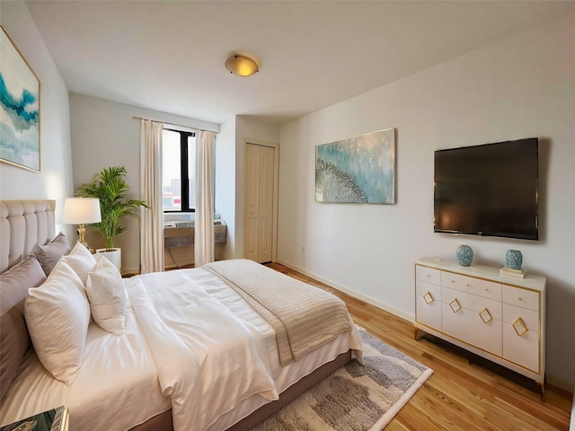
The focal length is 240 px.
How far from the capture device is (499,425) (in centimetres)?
140

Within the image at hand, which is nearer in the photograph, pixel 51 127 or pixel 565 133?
pixel 565 133

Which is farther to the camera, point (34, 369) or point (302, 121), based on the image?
point (302, 121)

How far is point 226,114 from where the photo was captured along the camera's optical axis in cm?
389

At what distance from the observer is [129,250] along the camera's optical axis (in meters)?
3.71

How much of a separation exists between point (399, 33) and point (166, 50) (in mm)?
2037

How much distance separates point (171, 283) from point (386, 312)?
2335 mm

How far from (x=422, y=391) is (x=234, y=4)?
299 cm

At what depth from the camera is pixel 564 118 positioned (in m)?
1.70

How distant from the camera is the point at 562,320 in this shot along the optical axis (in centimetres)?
171

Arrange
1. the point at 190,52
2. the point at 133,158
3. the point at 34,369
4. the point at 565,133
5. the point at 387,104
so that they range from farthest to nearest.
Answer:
1. the point at 133,158
2. the point at 387,104
3. the point at 190,52
4. the point at 565,133
5. the point at 34,369

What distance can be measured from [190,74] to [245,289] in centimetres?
237

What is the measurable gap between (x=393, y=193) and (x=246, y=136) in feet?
8.49

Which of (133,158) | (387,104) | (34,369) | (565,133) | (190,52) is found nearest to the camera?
(34,369)

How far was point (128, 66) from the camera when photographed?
2498 millimetres

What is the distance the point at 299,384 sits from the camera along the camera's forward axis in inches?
59.3

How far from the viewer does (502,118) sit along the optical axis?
77.4 inches

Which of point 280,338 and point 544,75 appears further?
point 544,75

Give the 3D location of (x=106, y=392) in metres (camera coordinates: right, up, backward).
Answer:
(-0.71, -0.70, -0.94)

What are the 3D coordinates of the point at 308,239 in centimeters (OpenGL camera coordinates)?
(35, -39, -391)

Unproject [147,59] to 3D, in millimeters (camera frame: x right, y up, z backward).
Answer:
(-1384, 1544, -2355)

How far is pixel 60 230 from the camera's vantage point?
2.56 metres

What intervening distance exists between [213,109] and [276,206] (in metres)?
1.96
